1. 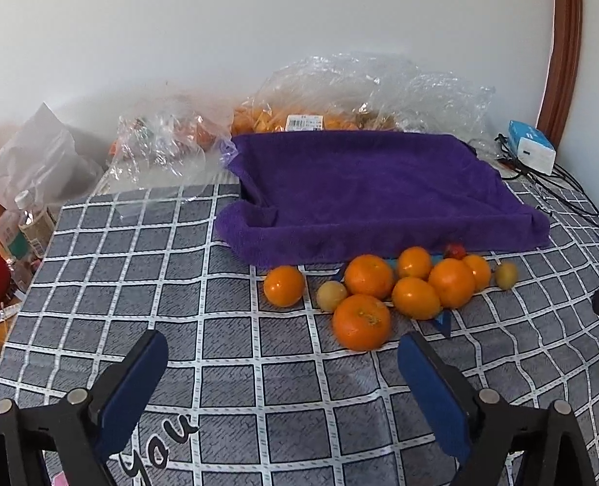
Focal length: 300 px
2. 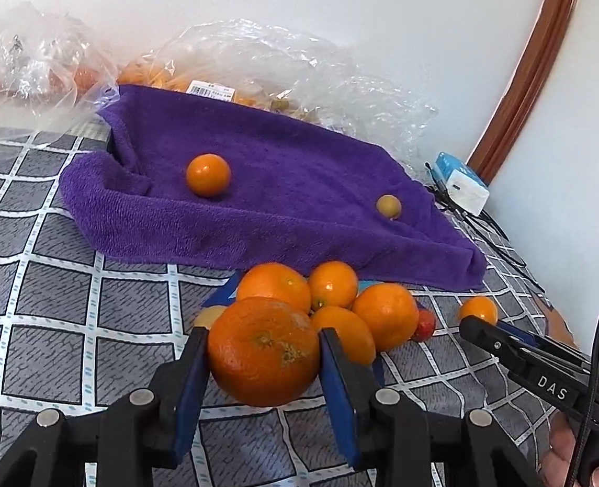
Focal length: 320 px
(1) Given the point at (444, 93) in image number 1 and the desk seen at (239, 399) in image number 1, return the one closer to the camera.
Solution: the desk seen at (239, 399) in image number 1
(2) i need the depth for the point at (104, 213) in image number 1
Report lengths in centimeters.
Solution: 29.8 cm
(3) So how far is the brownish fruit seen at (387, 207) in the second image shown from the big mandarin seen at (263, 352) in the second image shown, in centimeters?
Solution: 24.9 cm
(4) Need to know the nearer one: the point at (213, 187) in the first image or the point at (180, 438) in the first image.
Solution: the point at (180, 438) in the first image
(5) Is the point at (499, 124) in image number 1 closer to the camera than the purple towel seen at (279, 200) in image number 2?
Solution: no
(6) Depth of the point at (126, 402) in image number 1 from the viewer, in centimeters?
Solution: 6.6 cm
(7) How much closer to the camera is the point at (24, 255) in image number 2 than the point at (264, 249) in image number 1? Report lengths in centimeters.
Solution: 12.2 cm
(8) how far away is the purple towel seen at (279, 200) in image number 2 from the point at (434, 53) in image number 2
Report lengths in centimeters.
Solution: 49.5 cm
